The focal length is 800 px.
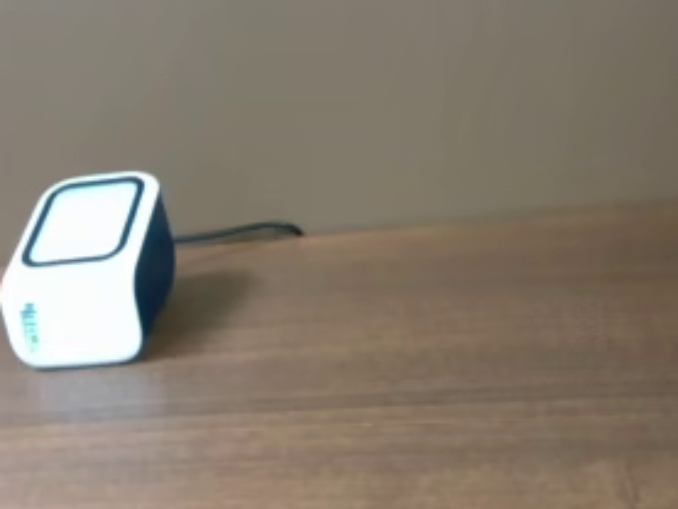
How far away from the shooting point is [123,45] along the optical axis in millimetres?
598

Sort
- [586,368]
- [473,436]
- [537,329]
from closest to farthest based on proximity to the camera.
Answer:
[473,436]
[586,368]
[537,329]

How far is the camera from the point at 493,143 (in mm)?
599

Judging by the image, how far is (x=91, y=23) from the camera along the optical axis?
593 millimetres

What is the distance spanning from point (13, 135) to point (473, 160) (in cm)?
36.4

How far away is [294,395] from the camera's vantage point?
449mm

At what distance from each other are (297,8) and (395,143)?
122 millimetres

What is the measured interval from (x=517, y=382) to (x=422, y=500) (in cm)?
9.9

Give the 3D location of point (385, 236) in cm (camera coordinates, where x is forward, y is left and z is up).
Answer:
(62.4, -3.7, 1.4)

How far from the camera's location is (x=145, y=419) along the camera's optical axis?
45.0 centimetres

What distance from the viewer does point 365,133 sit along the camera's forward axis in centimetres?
60.7

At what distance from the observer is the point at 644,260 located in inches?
20.64

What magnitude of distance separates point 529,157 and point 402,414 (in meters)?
0.268

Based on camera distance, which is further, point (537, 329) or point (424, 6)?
point (424, 6)

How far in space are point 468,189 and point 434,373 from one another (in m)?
0.213

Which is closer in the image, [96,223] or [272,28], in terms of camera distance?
[96,223]

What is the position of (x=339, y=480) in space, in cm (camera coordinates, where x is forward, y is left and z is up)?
(37.9, 0.0, -10.8)

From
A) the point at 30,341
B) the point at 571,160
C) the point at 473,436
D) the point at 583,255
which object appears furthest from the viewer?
the point at 571,160

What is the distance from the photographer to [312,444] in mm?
407

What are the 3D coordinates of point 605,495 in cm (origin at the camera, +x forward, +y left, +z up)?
(34.1, -11.7, -10.6)

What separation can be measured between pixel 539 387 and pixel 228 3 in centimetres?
34.9

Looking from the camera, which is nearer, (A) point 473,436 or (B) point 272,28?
(A) point 473,436

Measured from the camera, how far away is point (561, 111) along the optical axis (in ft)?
1.912
